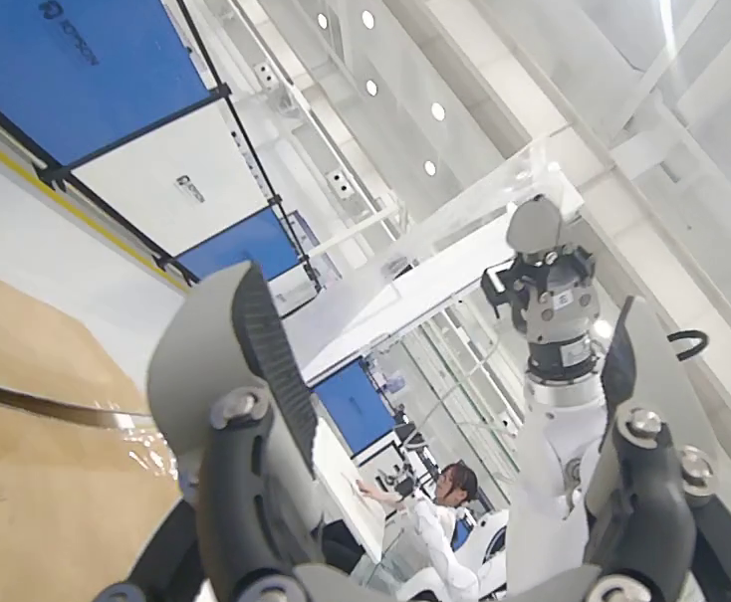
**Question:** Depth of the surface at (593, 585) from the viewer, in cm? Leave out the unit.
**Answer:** 5.8

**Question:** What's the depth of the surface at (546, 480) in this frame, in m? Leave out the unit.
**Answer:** 0.397

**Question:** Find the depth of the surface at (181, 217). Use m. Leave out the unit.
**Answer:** 3.887

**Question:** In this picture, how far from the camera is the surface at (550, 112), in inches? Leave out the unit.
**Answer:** 178.0

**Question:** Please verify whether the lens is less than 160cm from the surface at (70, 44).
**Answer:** No.

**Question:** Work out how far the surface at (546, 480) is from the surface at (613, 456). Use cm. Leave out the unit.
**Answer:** 36.2

